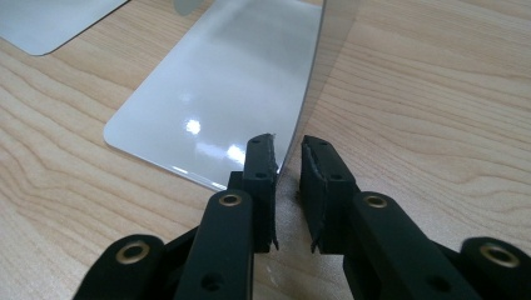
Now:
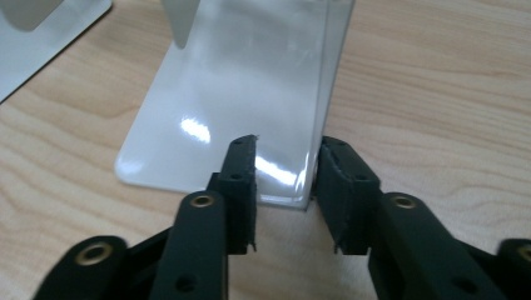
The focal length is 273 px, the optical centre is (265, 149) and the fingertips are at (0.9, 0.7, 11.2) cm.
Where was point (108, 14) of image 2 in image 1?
out of view
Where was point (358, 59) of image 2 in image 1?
[379, 54]
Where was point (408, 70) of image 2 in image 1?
[427, 67]
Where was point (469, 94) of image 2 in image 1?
[485, 93]
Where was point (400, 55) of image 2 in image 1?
[419, 53]
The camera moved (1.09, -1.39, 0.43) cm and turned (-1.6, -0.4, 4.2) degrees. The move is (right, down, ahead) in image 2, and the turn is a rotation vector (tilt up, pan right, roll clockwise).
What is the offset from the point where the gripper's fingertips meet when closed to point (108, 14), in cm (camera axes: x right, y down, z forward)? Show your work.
Same point in image 1: out of view, so can't triangulate
Depth ≈ 17.9 cm
Right of the camera ≈ -10.4 cm
Down from the camera ≈ -9.0 cm
Offset = (right, down, depth) − fingertips = (-10.4, -9.0, 17.9) − (0.9, 0.7, 11.2) = (-11.3, -9.7, 6.7) cm
Between the fingers? no
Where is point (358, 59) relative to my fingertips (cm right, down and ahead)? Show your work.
Same point in image 1: (379, 54)
Lens distortion: small
Without the rotation = (379, 54) rotated by (1.6, 0.4, -4.2) degrees = (375, 37)
Shift in y = 37 − 59 = -22 px
Pixels from centre = 37 − 149 = -112 px
Depth = (focal length × move down − pixels from centre × move ahead) ÷ shift = (273 × (-1.39) − (-112) × 0.43) ÷ (-22) = (-379.47 − (-48.16)) ÷ (-22) = -331.31 ÷ (-22) = 15.1 cm
Right of the camera = (x − centre x) × depth ÷ focal length = (358 − 265) × 15.1 ÷ 273 = 5.1 cm
Down from the camera = (y − centre y) × depth ÷ focal length = (59 − 149) × 15.1 ÷ 273 = -5.0 cm
Offset = (right, down, depth) − fingertips = (5.1, -5.0, 15.1) − (0.9, 0.7, 11.2) = (4.2, -5.7, 3.9) cm
Between the fingers? no
